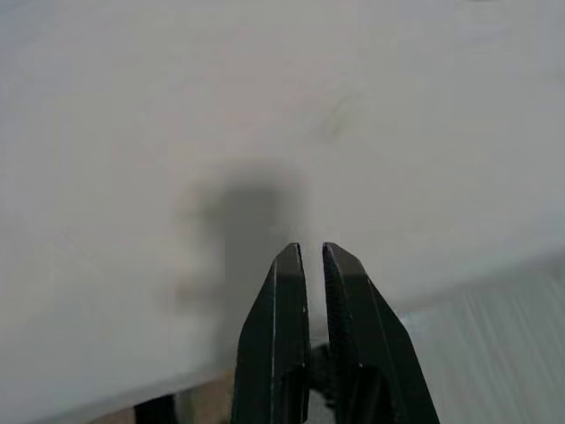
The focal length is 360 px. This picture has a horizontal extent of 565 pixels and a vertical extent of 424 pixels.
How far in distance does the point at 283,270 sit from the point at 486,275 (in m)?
0.177

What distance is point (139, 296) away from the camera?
8.62 inches

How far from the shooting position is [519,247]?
0.214 m

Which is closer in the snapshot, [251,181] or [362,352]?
[362,352]

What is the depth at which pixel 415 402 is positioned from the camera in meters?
0.062

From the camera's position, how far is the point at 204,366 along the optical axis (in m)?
0.216

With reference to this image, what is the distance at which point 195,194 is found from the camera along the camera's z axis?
0.735 feet

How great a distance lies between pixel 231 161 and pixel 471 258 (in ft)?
0.509

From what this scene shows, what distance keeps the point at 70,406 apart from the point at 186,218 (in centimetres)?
13.2

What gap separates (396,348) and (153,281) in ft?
0.593

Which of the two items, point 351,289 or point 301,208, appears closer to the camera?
point 351,289

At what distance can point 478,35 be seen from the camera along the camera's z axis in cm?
22.2

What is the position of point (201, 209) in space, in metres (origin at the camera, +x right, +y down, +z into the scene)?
(-0.050, -0.002, 0.223)

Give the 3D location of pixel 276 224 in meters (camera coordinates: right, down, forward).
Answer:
(-0.003, 0.007, 0.219)

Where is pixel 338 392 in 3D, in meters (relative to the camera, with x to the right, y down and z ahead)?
(0.012, 0.038, 0.077)

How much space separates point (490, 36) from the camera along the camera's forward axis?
0.728 feet

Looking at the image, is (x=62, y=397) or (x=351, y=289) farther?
(x=62, y=397)

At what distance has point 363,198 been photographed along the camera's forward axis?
218mm

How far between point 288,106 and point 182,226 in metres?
0.100

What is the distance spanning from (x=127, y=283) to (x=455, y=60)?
0.244m

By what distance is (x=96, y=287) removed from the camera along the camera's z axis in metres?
0.221
